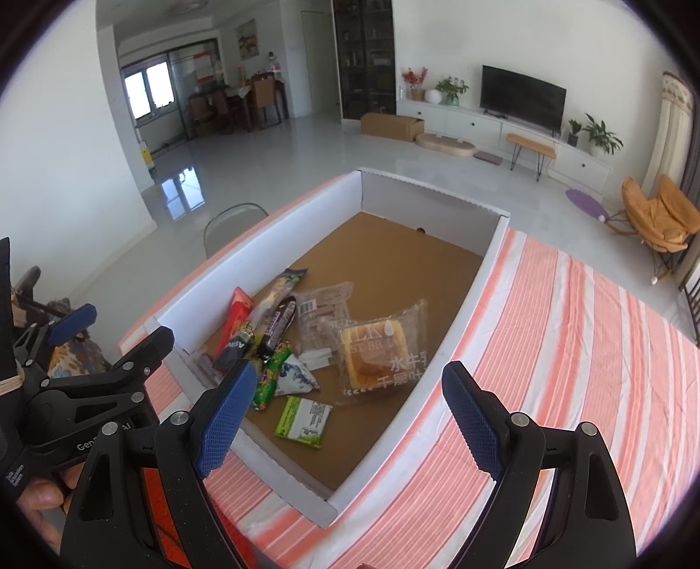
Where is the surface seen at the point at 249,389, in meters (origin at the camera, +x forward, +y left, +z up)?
(0.103, 0.041, -0.043)

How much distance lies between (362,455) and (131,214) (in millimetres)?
2058

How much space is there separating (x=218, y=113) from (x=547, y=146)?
4521 millimetres

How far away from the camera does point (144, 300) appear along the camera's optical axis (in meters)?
1.18

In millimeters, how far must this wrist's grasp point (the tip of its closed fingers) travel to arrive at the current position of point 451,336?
153

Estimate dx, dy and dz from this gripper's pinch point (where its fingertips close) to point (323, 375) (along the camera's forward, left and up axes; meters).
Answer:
(0.190, 0.029, -0.069)

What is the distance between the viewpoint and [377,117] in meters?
2.42

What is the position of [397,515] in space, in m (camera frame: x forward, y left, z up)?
(0.200, -0.052, -0.231)

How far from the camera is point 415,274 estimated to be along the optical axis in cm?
42.9

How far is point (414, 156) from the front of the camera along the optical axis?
215.1 cm

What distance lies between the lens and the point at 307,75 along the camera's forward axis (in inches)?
129.49

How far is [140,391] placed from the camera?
102 millimetres

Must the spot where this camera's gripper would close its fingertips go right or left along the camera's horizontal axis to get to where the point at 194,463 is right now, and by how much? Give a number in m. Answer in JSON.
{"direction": "left", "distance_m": 0.044}

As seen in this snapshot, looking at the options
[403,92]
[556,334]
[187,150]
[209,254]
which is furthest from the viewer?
[187,150]

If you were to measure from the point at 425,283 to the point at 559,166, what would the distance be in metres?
2.54

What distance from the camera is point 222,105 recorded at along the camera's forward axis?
125.31 inches

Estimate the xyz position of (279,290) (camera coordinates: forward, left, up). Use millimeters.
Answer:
(406, 103, -3)

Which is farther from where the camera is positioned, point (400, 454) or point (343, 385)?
point (343, 385)

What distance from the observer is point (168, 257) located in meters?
1.42

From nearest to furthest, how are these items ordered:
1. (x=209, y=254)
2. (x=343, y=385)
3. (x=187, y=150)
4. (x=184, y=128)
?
(x=343, y=385) < (x=209, y=254) < (x=187, y=150) < (x=184, y=128)

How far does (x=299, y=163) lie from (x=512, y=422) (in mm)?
2477

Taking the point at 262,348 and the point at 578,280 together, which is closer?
the point at 262,348

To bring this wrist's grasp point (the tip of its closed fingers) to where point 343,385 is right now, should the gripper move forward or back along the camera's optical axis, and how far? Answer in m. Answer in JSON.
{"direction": "forward", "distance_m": 0.165}

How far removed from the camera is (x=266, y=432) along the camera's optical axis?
0.27 m

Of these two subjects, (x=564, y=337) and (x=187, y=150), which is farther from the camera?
(x=187, y=150)

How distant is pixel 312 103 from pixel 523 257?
177.57 inches

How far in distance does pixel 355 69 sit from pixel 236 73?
271.2 centimetres
